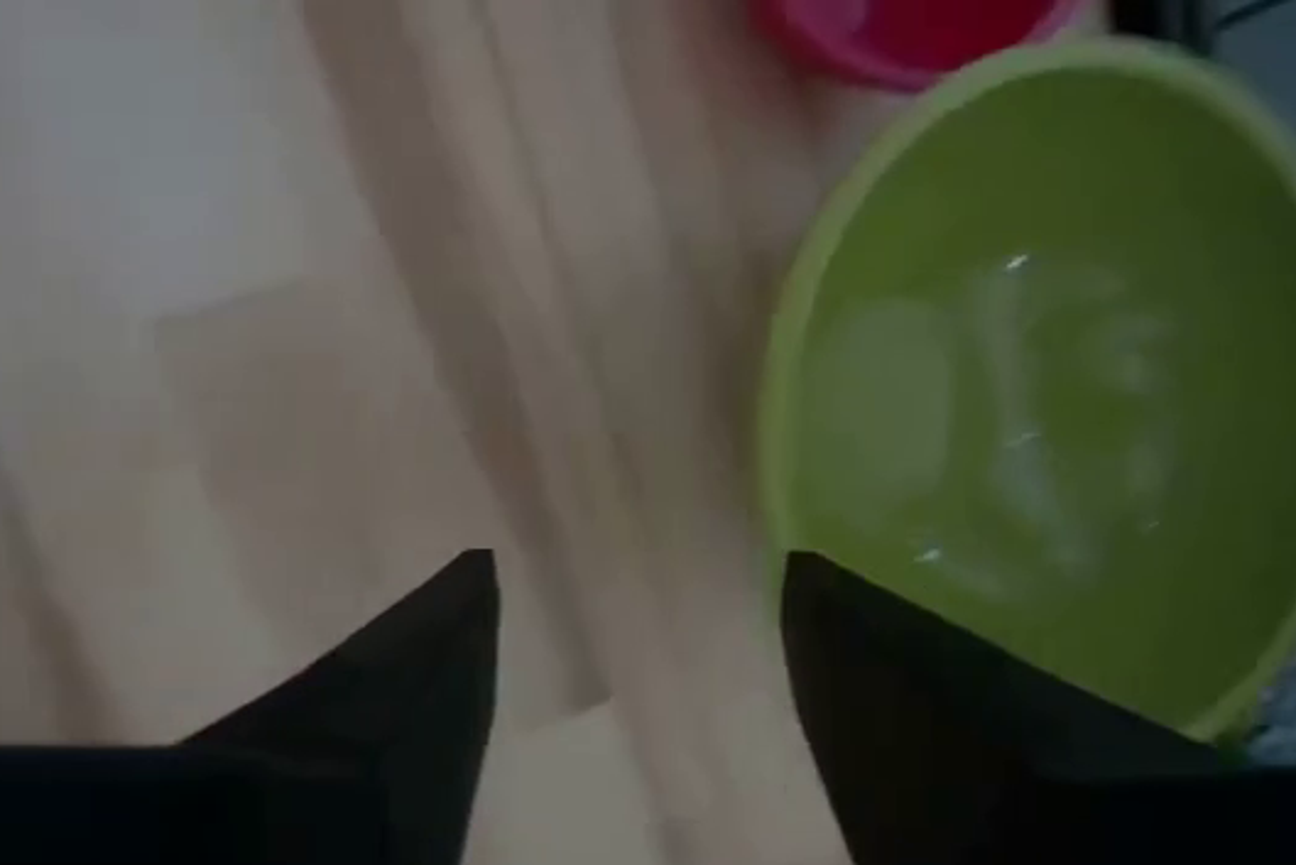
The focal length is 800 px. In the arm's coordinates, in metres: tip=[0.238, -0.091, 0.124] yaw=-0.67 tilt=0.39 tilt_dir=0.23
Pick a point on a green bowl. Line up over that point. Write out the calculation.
Green bowl: at (1042, 368)
Spot straight below the gripper: (480, 478)
Offset right in the image ≈ 0.195 m
Offset up in the image ≈ 0.036 m
Image right, in the arm's axes = (cos(yaw), sin(yaw)) = (cos(-0.67), sin(-0.67)) = (0.784, -0.621)
Image up, in the arm's axes = (-sin(yaw), cos(yaw)) = (0.621, 0.784)
Move = offset right × image right + offset up × image up = 0.195 × (0.784, -0.621) + 0.036 × (0.621, 0.784) = (0.175, -0.093) m
New position = tip + move = (0.238, -0.091) + (0.175, -0.093) = (0.413, -0.184) m
Length of the move = √(0.175² + (-0.093)²) = 0.198 m
Lined up before the move (within 0.02 m)? 0.198 ≥ 0.02, so no
